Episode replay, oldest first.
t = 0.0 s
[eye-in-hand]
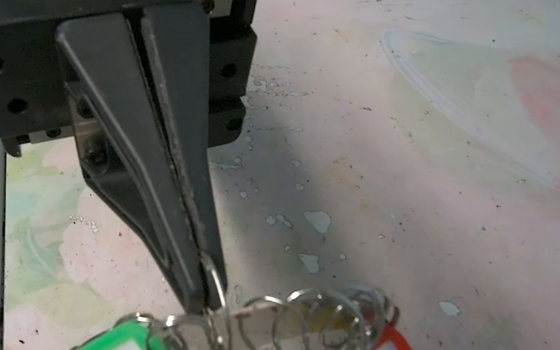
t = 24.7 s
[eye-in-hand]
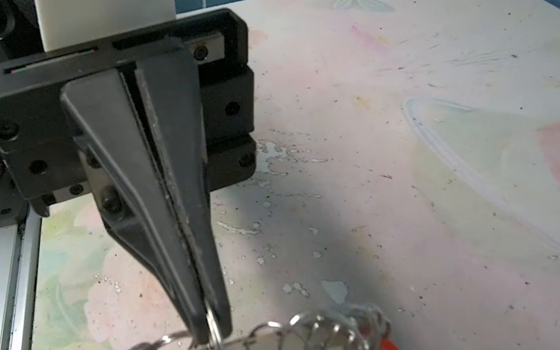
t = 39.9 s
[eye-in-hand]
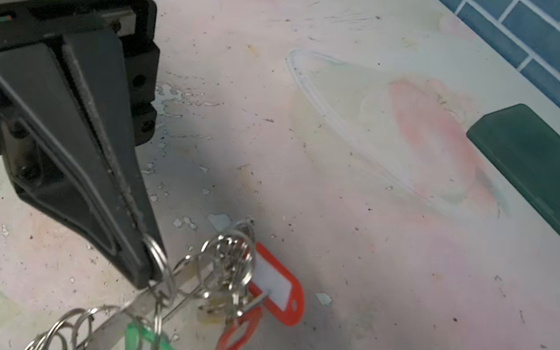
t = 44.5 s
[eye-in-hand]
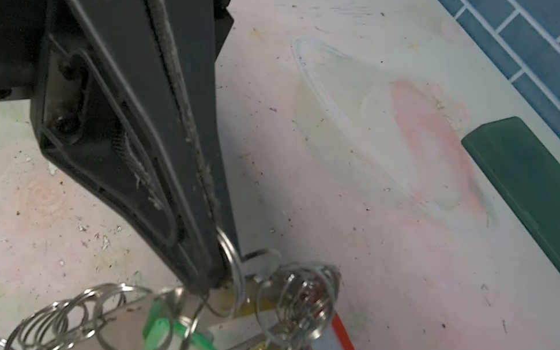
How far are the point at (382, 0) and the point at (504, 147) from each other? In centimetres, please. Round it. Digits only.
26
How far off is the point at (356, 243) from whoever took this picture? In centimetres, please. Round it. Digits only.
37
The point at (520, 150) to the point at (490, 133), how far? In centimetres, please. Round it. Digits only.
3
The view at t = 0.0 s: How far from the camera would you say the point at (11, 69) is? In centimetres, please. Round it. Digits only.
10
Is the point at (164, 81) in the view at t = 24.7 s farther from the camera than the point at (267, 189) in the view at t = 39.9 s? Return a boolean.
false
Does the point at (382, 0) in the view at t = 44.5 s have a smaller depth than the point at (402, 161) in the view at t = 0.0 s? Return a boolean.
false
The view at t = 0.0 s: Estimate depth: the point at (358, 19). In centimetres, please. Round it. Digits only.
49
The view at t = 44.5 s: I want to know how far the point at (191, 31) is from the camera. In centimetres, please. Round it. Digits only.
10
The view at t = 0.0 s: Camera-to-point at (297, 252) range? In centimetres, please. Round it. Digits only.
31
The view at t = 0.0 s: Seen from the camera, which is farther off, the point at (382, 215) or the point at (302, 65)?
point at (302, 65)
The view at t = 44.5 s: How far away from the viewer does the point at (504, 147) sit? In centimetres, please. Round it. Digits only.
48
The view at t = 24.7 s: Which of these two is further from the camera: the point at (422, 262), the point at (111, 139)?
point at (422, 262)
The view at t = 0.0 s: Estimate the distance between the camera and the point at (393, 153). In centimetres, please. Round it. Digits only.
38
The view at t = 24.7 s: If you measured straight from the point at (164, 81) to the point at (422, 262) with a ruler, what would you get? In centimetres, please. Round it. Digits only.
30
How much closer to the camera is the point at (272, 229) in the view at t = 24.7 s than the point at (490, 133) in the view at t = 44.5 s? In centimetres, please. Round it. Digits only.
11
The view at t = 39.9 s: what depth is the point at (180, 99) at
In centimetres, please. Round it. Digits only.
41
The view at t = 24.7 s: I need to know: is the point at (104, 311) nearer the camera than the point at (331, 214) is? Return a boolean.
true
